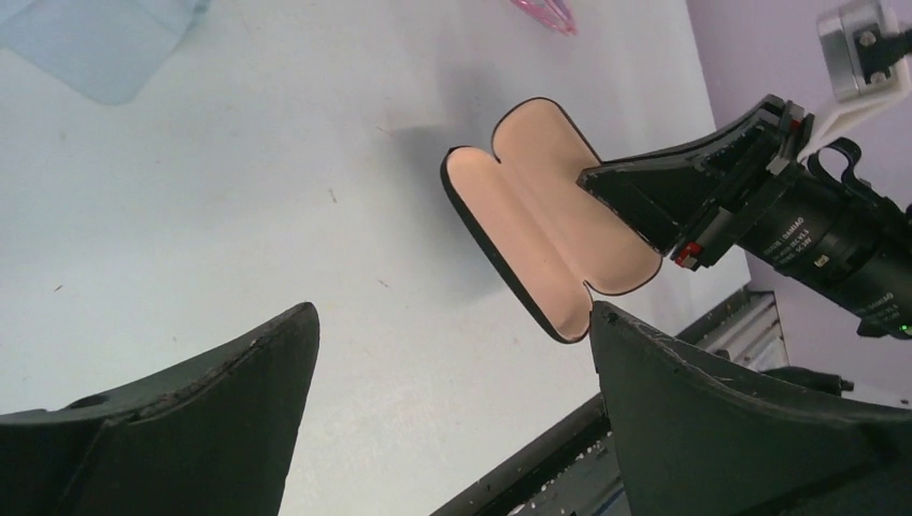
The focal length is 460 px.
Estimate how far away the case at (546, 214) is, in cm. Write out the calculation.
Physical span ≈ 14.2 cm
Edges: (493, 134), (599, 292)
Span in the image = √((599 − 493)² + (292 − 134)²) = 190 px
Depth = focal length × physical span ÷ span in the image = 460 × 14.2 ÷ 190 = 34.4 cm
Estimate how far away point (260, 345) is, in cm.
10.6
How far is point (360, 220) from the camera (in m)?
0.323
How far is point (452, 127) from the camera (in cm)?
38.3
